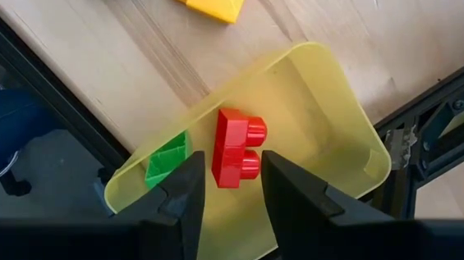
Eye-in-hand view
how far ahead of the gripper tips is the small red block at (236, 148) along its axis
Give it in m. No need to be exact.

about 0.10 m

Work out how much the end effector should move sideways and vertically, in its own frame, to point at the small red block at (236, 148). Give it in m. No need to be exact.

0.01 m to the right, 0.04 m down

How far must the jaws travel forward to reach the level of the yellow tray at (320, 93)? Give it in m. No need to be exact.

about 0.13 m

